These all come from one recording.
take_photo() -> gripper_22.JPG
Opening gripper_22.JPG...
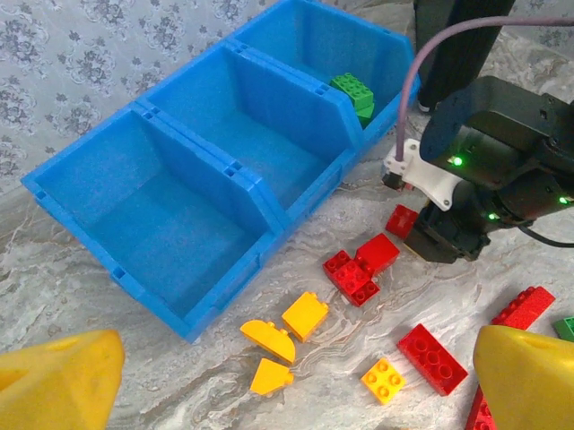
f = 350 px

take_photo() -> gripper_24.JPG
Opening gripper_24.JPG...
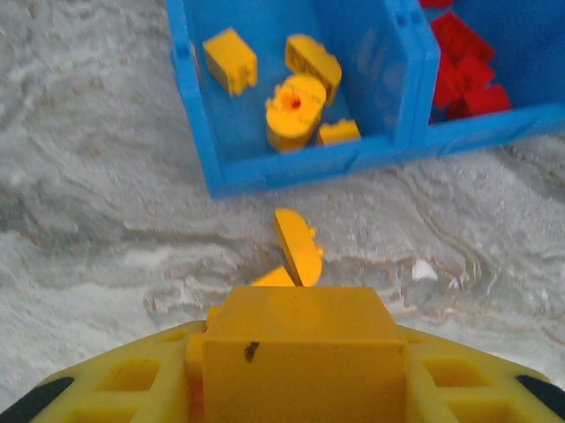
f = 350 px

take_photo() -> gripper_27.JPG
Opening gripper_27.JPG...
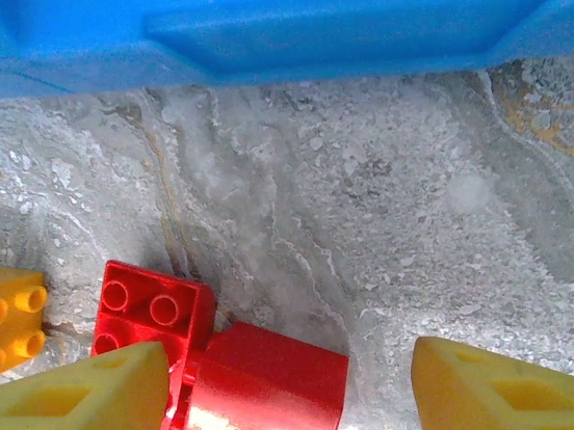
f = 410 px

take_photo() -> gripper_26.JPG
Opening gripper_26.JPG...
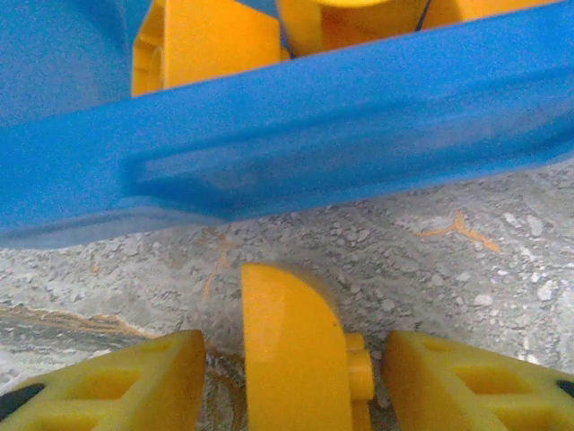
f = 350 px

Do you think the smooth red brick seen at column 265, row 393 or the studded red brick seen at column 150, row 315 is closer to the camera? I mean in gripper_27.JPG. The smooth red brick is the nearer one.
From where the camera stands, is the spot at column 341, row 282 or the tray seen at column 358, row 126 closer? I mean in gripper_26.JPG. Going with the tray seen at column 358, row 126.
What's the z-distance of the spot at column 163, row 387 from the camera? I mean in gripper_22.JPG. About 14.4 in.
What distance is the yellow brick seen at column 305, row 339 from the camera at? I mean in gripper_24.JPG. It's roughly 2.5 in from the lens.
